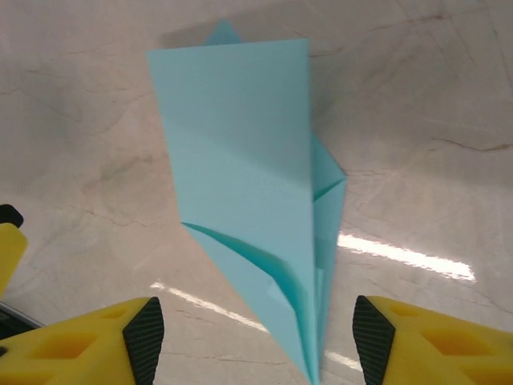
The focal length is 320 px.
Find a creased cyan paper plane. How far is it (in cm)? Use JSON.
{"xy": [259, 184], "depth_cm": 15.4}
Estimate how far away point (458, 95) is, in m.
0.118
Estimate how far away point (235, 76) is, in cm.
13.5
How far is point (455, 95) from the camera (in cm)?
11.9
